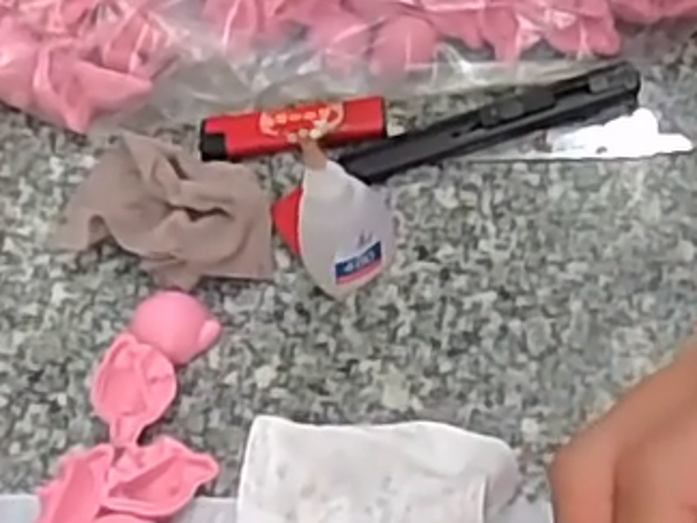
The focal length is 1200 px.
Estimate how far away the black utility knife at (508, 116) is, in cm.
48.3
